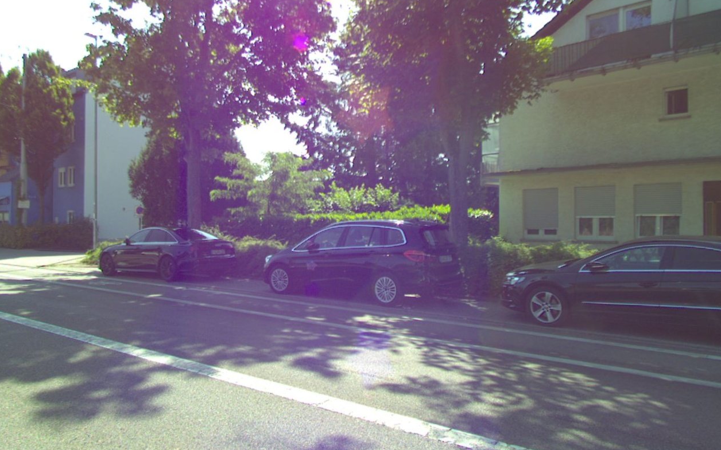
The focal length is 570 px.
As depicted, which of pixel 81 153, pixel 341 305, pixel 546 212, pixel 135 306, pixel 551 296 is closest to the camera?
pixel 551 296

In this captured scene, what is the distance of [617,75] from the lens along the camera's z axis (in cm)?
1777

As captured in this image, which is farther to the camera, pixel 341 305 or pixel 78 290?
pixel 78 290

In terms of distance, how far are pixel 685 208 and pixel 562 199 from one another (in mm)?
3512

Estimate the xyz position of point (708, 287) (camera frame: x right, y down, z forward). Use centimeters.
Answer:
(448, 78, 798)

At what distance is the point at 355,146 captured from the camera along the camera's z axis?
34386 millimetres

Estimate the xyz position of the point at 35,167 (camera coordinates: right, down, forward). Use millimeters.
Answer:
(-18790, -3237, 31351)

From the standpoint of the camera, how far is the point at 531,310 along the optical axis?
31.2 feet

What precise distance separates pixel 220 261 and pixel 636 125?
13.0 metres

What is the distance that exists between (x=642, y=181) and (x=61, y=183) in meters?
32.1

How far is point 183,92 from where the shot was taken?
16.9 meters

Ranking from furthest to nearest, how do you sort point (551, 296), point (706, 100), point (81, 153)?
point (81, 153) → point (706, 100) → point (551, 296)

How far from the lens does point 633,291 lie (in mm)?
8506

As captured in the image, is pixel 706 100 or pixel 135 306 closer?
pixel 135 306

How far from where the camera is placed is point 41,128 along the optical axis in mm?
29347

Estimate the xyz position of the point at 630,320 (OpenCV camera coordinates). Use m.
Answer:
(3.83, 1.32, 8.70)

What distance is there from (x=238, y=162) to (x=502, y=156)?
10.5 meters

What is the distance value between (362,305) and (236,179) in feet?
53.6

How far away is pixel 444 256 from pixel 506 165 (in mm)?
11055

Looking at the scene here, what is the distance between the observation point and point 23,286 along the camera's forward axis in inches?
506

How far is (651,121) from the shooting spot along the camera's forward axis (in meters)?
17.9

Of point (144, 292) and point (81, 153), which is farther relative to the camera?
point (81, 153)

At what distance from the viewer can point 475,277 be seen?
41.1ft
